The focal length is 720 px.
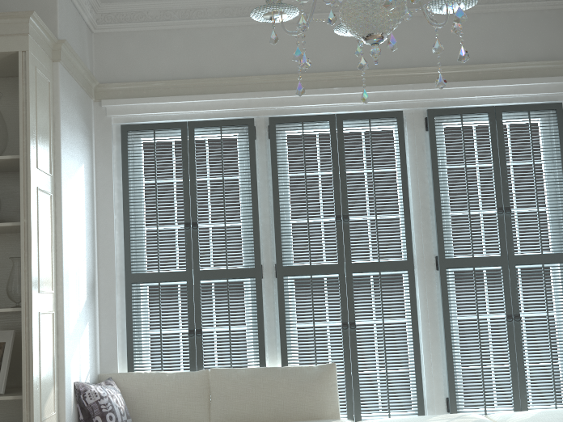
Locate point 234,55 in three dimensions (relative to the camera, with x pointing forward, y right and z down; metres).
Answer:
(4.70, -0.31, -1.02)

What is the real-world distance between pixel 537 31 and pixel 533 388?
90.0 inches

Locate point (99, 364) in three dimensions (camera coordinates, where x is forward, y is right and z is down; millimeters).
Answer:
(4403, -1133, 952)

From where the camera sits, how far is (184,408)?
425cm

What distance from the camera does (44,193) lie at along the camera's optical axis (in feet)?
11.7

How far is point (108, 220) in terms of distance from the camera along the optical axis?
14.9 ft

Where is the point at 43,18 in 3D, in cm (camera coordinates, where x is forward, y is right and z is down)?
(387, -130, -105)

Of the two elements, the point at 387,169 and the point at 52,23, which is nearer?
the point at 52,23

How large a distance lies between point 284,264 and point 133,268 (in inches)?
37.4

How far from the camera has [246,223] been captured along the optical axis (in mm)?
4611

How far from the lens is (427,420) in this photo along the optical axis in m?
4.11

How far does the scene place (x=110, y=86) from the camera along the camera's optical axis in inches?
182

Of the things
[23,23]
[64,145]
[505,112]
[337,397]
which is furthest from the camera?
[505,112]

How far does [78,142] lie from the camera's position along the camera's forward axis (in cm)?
418

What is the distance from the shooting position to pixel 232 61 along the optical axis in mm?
4690

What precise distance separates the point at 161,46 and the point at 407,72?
161cm

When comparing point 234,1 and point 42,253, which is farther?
point 234,1

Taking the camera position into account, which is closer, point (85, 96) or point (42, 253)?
point (42, 253)

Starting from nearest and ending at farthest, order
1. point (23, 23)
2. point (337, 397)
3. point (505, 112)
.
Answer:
point (23, 23)
point (337, 397)
point (505, 112)

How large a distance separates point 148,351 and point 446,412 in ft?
6.20

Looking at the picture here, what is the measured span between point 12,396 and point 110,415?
71 centimetres

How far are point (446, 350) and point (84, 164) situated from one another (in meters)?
2.49

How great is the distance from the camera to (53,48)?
151 inches
